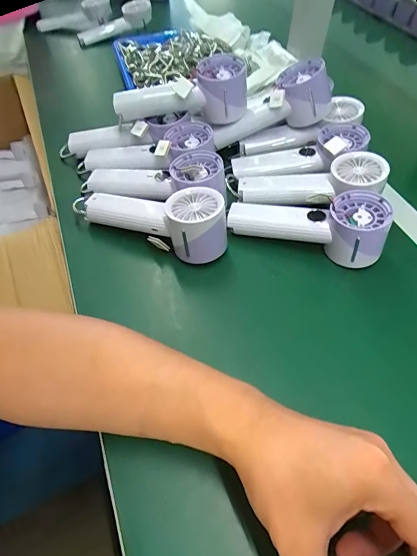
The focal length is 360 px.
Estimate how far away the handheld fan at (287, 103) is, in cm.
48.2
